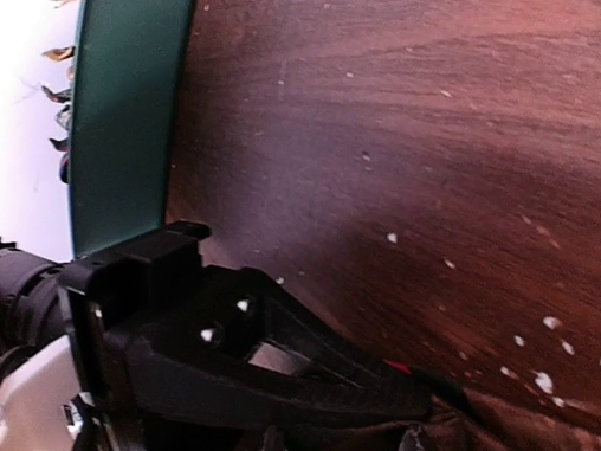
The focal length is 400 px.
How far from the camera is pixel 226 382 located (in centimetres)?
9.3

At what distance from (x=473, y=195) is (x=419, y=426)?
0.193 feet

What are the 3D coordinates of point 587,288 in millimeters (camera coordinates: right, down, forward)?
(62, 14, 70)

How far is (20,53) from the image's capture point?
1.636ft

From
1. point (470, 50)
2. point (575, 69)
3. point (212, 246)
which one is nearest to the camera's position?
point (575, 69)

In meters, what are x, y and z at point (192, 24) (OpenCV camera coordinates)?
(-0.084, -0.151, 0.272)

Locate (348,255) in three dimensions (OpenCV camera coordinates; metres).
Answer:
(0.017, 0.010, 0.139)

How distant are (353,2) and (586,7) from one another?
8.3 centimetres

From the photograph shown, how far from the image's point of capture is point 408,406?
3.89 inches

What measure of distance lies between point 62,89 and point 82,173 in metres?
0.179

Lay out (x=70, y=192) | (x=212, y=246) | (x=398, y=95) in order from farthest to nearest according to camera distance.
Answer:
(x=70, y=192), (x=212, y=246), (x=398, y=95)

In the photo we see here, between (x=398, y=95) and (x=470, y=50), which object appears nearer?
(x=470, y=50)

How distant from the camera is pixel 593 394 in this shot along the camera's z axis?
0.068 m

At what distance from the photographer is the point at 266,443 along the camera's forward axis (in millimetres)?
82

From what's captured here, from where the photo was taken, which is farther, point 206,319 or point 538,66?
point 206,319

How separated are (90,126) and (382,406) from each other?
0.269 m

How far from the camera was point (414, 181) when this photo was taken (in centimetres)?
11.1

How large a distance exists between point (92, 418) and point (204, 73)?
0.212 meters

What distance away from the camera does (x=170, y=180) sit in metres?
0.322

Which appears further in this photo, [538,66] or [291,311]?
[291,311]

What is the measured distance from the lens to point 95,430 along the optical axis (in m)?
0.110

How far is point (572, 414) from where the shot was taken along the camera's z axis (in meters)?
0.072

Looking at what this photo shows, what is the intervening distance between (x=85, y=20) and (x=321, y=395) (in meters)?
0.266
